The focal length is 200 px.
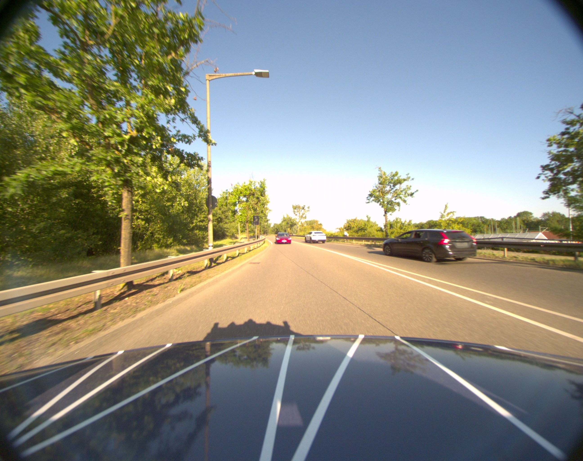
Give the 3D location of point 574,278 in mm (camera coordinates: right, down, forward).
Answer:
(8566, 1393, 6219)

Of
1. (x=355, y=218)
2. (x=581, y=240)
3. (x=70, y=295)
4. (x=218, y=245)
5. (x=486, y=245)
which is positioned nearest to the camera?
(x=70, y=295)

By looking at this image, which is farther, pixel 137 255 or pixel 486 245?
pixel 137 255

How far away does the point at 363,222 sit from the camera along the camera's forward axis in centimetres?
3372

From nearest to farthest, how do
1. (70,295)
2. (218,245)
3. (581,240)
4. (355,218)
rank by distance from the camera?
(70,295) → (581,240) → (218,245) → (355,218)

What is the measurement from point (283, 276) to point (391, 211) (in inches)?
566

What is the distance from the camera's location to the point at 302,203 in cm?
5148

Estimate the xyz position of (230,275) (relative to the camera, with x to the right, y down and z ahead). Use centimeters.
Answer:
(-229, 157, 754)

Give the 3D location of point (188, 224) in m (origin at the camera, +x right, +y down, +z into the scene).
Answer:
(-8.83, -0.70, 17.43)

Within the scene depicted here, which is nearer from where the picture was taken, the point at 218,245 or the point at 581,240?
the point at 581,240

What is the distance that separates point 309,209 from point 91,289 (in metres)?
52.3

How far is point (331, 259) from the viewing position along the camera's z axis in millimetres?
11465

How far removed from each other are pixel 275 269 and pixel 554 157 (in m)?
12.0

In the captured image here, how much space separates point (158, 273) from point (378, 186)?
17.1 meters

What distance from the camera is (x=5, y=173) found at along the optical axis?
6856 mm

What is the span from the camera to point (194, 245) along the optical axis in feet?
60.4

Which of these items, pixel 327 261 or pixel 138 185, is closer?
pixel 138 185

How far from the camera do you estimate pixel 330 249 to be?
17616 millimetres

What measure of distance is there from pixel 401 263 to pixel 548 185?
6597 millimetres

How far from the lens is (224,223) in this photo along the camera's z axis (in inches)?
1230

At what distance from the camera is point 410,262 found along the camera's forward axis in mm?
9908

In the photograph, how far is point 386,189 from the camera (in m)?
18.4

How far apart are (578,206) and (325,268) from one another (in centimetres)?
1265
